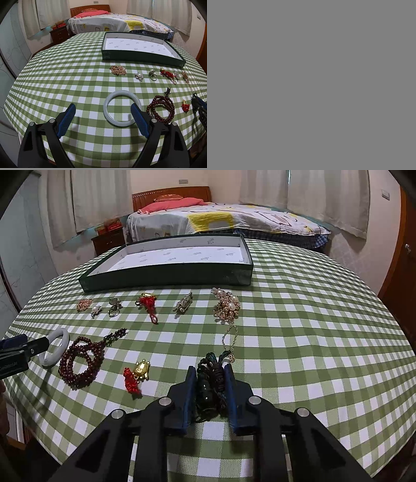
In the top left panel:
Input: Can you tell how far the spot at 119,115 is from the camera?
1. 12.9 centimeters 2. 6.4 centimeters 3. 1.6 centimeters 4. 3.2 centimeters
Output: 1
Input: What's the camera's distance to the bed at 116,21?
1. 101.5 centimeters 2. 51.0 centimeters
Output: 2
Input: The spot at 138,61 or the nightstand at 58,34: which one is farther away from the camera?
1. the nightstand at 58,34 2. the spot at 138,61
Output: 1
